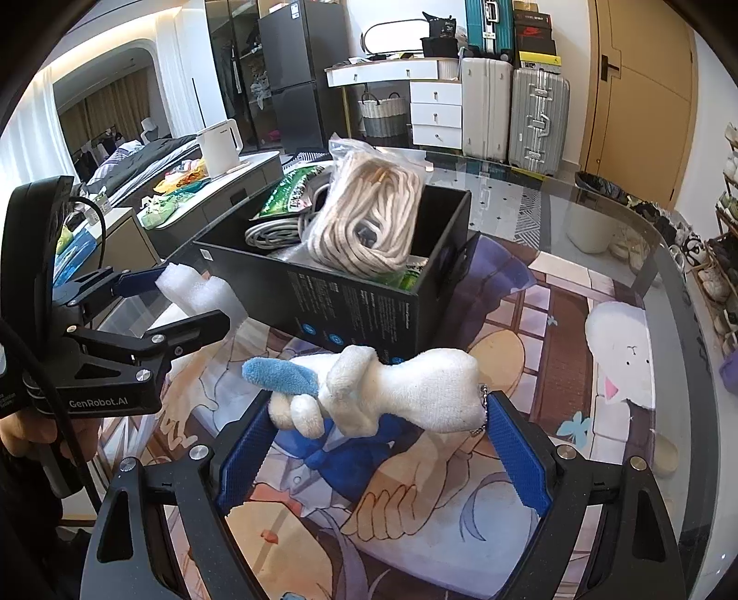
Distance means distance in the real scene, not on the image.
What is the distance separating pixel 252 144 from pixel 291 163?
2.880ft

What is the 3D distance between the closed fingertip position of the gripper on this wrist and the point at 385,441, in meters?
0.035

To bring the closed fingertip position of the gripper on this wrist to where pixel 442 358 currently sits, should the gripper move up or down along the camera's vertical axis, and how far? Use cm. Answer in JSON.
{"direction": "up", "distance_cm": 2.1}

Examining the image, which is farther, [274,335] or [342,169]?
[274,335]

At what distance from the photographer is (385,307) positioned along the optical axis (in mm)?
129

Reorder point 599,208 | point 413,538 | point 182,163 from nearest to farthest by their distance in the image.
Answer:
point 413,538 → point 599,208 → point 182,163

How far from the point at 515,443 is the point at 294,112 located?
8.189 feet

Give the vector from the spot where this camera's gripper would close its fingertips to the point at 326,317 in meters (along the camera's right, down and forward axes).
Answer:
(-0.033, -0.038, 0.028)

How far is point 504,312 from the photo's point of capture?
0.201 meters

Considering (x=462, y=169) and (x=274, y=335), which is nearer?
(x=274, y=335)

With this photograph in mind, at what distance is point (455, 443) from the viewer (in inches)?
5.62

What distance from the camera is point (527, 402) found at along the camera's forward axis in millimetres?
153

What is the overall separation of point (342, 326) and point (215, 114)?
11.060 feet

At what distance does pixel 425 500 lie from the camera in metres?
0.123

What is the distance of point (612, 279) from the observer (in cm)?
21.8

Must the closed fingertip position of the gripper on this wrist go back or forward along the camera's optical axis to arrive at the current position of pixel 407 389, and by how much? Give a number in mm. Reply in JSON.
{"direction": "back", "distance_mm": 25}

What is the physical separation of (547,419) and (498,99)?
5.855 feet

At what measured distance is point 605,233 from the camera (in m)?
0.298

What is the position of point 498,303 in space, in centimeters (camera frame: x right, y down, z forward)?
(8.9, -1.3, 20.7)

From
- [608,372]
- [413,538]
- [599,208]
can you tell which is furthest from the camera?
[599,208]

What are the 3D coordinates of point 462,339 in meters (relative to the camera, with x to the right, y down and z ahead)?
(0.054, 0.013, 0.188)

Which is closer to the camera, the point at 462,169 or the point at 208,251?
the point at 208,251

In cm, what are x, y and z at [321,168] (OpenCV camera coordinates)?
(-5.1, -12.5, 20.5)

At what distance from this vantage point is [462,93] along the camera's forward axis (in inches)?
49.51

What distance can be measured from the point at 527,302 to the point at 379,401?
161mm

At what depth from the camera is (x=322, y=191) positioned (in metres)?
0.196

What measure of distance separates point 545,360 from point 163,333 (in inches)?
9.06
